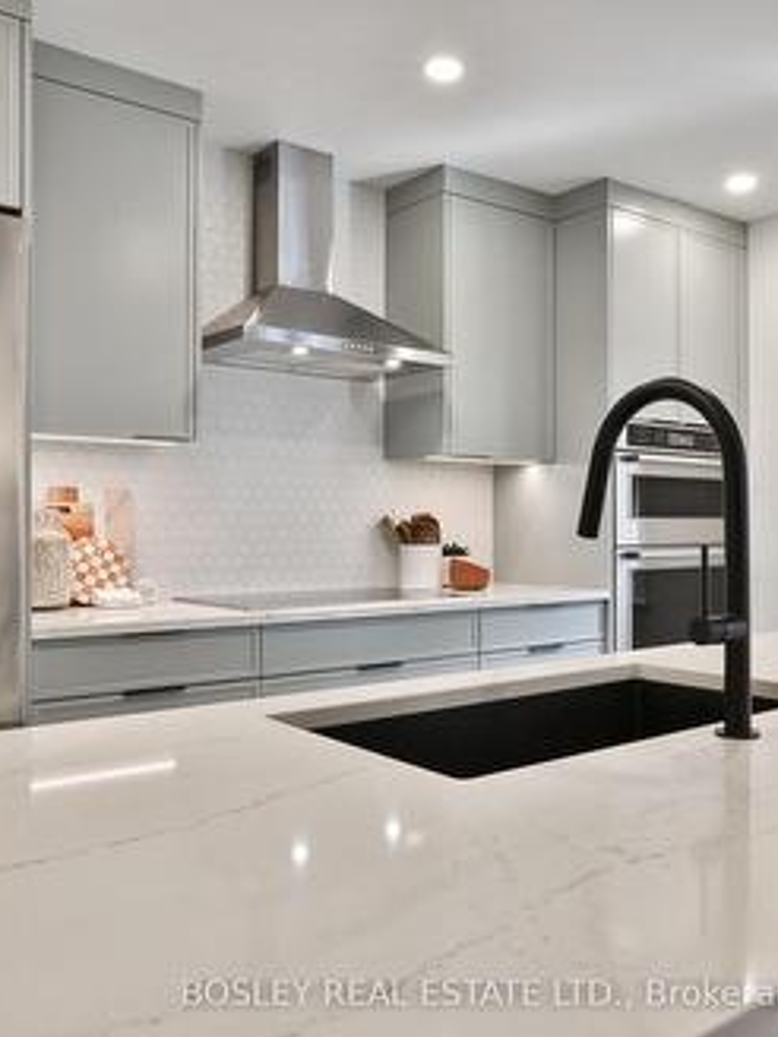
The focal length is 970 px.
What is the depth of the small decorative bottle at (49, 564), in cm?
270.3
